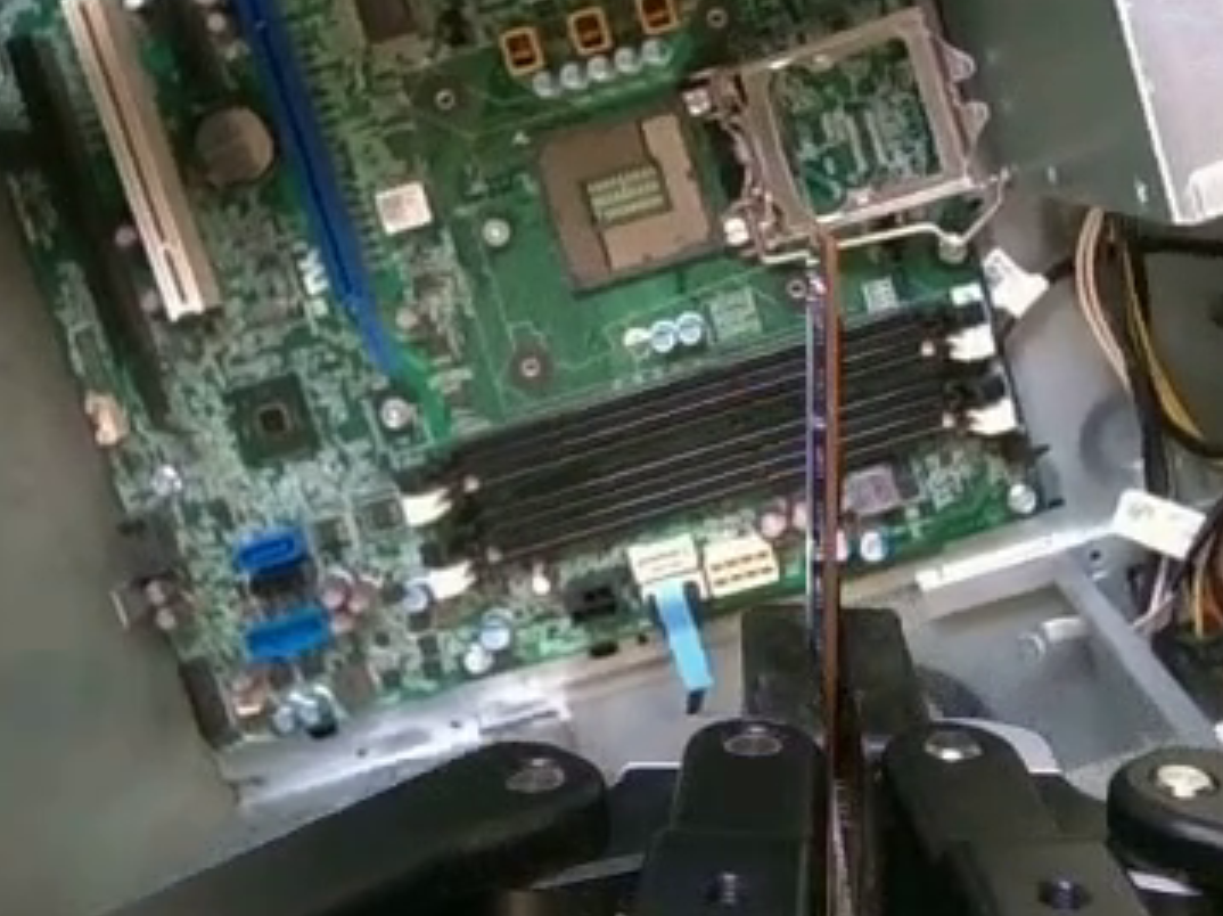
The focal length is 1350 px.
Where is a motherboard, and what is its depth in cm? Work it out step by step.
Location: (425, 155)
Endpoints: (61, 336), (964, 64)
Apparent size = √((964 − 61)² + (336 − 64)²) = 943 px
Physical size ≈ 25.1 cm
Depth = focal length × physical size ÷ apparent size = 1350 × 25.1 ÷ 943 = 35.9 cm
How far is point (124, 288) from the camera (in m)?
0.356
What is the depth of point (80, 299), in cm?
36.4
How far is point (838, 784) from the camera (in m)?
0.133
